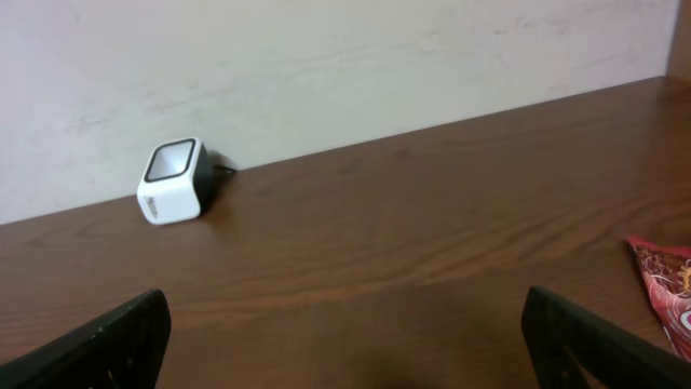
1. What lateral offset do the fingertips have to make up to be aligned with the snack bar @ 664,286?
Right by 23.7 centimeters
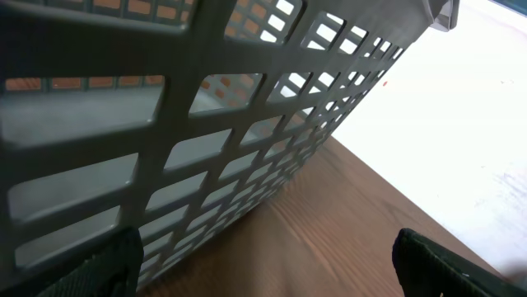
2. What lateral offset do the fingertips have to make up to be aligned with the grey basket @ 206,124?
Left by 1.9 centimeters
